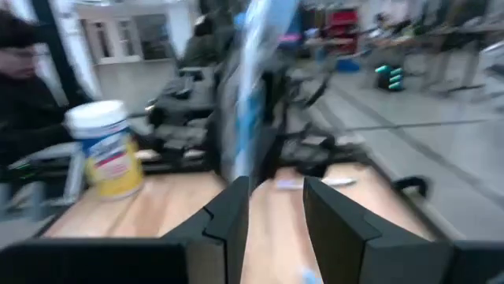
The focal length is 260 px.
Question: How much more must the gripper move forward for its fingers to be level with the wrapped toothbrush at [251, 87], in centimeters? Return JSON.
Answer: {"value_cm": 14.4}

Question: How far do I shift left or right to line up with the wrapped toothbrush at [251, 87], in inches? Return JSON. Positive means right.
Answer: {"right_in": -0.5}

